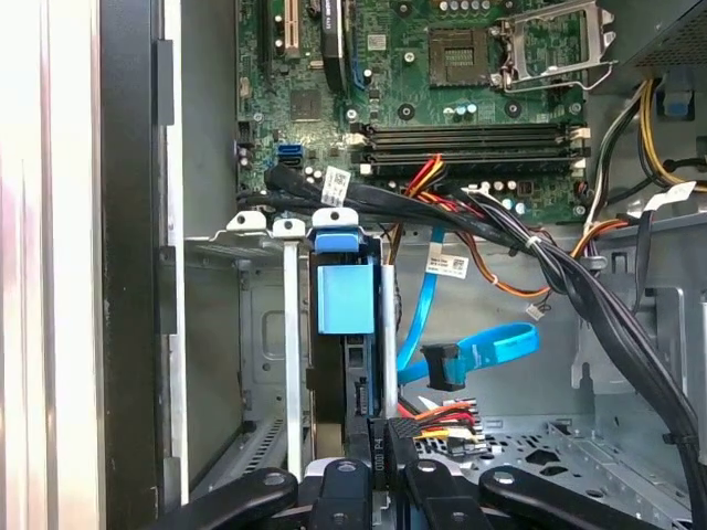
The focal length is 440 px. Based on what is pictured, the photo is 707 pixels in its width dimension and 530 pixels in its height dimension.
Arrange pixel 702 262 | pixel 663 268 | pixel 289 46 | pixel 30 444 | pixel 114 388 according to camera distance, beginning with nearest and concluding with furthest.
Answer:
pixel 114 388, pixel 702 262, pixel 663 268, pixel 289 46, pixel 30 444

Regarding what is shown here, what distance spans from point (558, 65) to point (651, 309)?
0.182 meters

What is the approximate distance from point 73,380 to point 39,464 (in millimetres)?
69

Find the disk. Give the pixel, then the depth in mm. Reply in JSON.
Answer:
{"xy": [346, 299], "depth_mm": 167}

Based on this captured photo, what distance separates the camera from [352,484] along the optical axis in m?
0.103

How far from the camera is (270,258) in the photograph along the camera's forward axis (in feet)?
1.013

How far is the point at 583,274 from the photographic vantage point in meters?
0.228

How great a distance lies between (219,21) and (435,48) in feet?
0.483

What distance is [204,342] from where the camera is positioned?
0.802ft

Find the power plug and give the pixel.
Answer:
[425,425]

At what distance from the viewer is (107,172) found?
0.500ft

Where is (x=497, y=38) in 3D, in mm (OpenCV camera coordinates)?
(103, -163, 306)

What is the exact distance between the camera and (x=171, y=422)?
15.7 cm

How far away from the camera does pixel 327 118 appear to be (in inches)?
12.20

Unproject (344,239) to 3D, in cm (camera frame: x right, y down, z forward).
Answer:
(-0.3, -1.1, 16.4)

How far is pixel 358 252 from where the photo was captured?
0.171 meters

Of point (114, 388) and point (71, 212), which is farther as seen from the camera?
point (71, 212)

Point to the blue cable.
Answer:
(486, 348)

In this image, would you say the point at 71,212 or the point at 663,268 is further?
the point at 71,212

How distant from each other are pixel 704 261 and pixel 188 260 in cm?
24.8
